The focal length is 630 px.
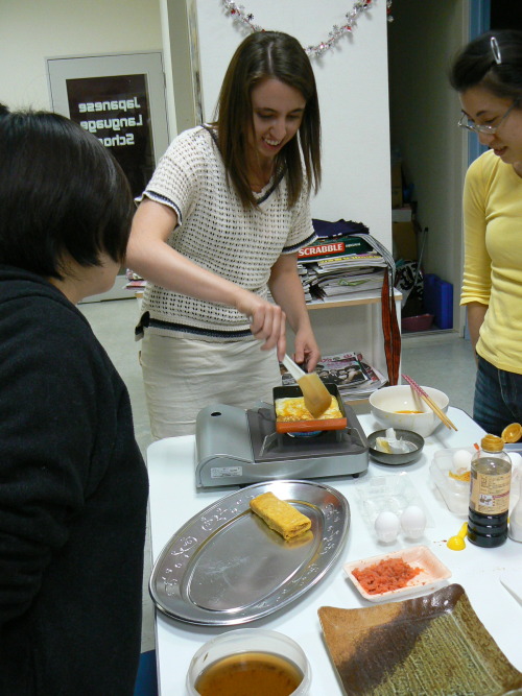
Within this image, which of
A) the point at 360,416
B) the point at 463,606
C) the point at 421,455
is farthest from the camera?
the point at 360,416

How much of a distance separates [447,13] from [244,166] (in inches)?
122

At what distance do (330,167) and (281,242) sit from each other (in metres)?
1.19

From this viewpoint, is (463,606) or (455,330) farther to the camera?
(455,330)

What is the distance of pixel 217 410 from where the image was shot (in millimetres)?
1427

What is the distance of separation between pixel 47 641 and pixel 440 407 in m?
1.01

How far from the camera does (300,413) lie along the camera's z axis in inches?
51.7

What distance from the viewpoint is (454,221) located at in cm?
415

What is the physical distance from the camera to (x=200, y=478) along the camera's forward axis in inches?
49.0

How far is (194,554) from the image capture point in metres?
1.05

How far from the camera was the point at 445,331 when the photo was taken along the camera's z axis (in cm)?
436

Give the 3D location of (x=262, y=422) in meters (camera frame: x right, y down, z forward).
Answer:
(0.00, 0.16, 1.38)

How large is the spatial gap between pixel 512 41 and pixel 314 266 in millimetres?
1372

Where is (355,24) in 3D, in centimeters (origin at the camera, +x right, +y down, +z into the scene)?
(38, -130, 252)

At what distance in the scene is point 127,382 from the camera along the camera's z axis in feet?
13.1

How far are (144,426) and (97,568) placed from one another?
258 centimetres

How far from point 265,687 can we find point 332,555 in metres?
0.27

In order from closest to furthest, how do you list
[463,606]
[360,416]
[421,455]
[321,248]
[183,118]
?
[463,606]
[421,455]
[360,416]
[321,248]
[183,118]

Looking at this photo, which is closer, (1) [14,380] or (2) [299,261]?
(1) [14,380]

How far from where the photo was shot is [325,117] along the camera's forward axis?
2.62 meters

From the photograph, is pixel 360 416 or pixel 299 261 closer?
pixel 360 416

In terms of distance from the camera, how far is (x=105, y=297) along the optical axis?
5.93m

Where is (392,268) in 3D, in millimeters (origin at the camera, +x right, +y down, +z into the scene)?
(538, -326, 2576)
